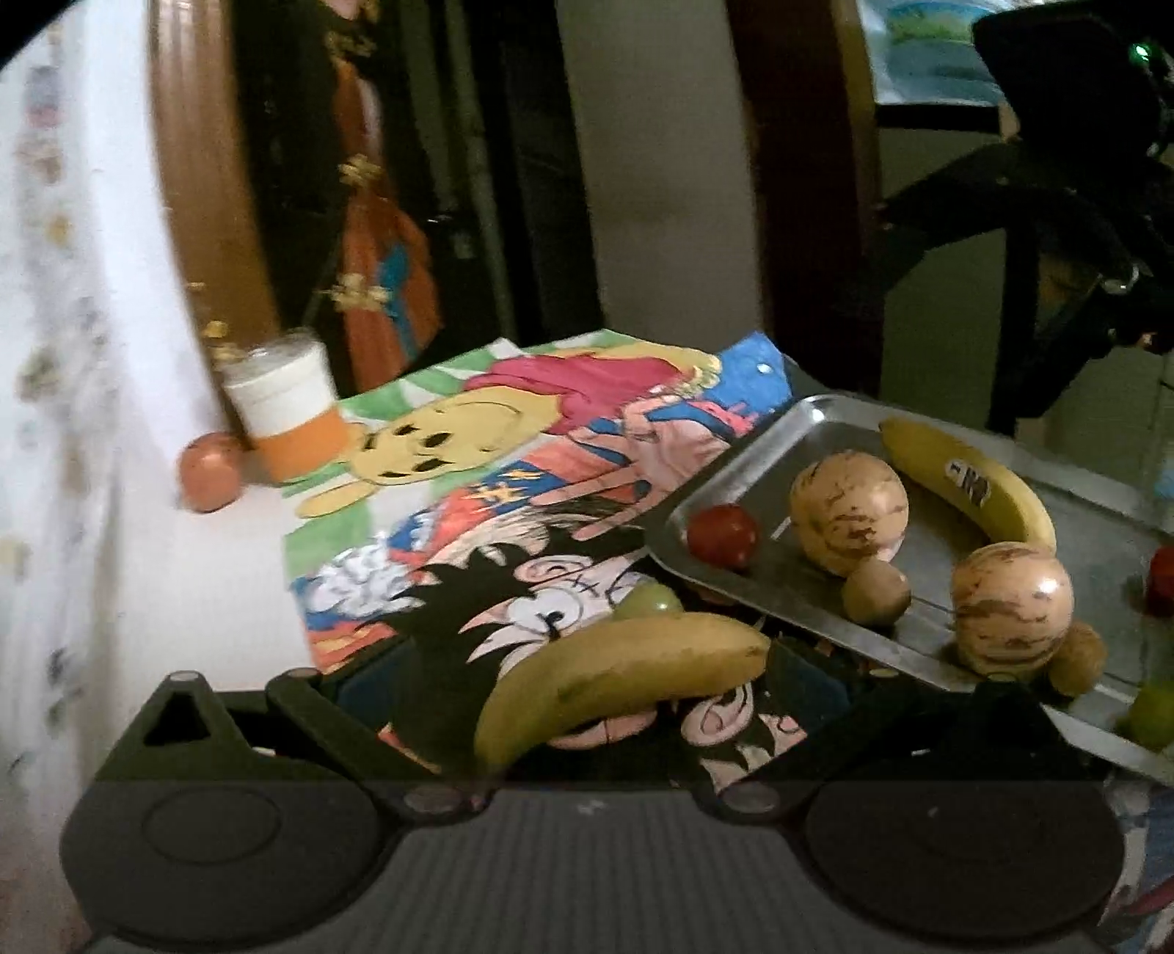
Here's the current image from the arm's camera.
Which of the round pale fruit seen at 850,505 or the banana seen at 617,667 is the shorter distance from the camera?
the banana
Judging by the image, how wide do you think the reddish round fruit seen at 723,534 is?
32 mm
